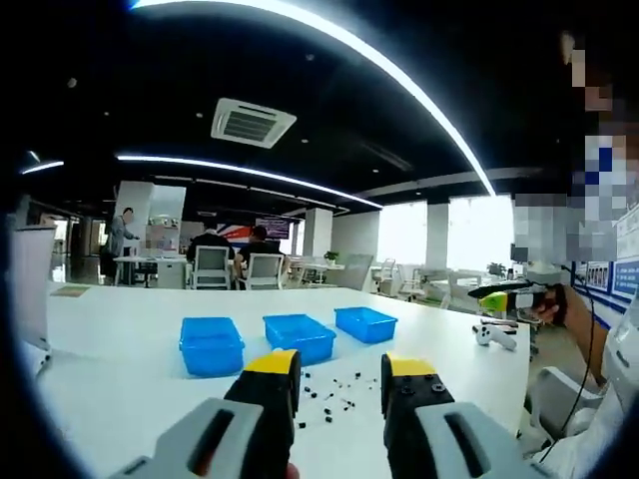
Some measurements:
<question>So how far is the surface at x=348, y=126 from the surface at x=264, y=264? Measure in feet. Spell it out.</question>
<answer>seven feet</answer>
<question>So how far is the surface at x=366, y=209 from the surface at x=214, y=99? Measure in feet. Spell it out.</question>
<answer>fourteen feet</answer>
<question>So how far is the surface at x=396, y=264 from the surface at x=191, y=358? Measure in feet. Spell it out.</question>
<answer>fifteen feet</answer>
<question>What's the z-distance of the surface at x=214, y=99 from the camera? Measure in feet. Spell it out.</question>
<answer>five feet</answer>
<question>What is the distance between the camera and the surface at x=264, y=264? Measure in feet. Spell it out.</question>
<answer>eight feet</answer>
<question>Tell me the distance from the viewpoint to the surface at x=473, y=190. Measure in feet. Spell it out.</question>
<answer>twelve feet</answer>
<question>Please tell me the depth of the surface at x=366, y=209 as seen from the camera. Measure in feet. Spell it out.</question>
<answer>seventeen feet</answer>
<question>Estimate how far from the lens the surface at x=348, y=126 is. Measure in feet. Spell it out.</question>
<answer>eight feet</answer>
